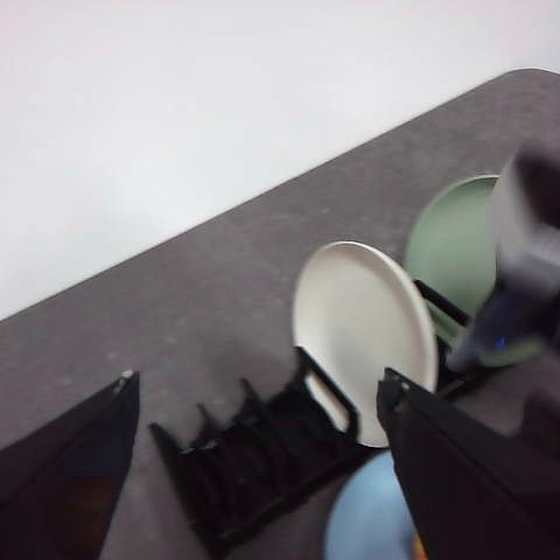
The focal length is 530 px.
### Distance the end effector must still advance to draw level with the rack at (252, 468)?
0.326m

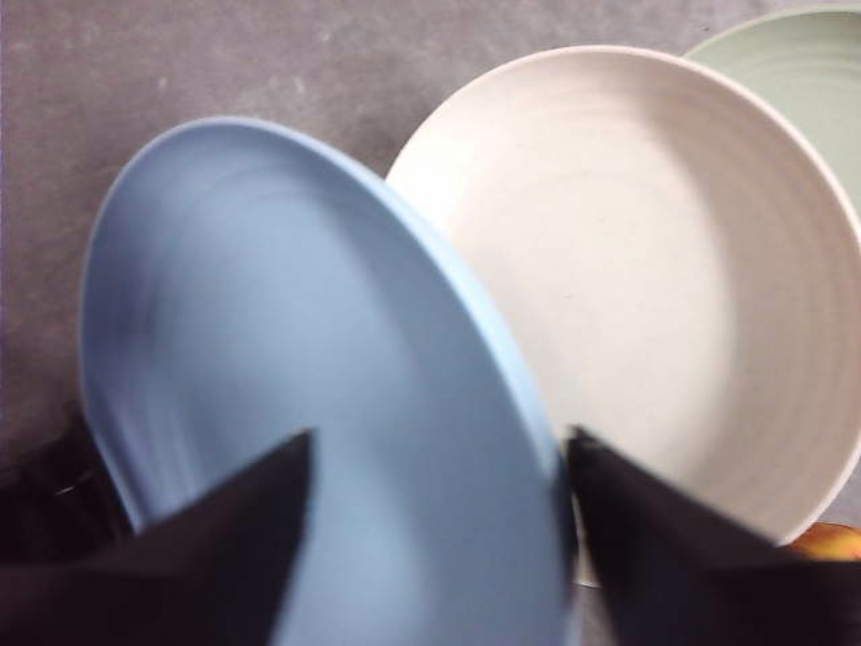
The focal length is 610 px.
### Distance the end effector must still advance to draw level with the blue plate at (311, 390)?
0.046m

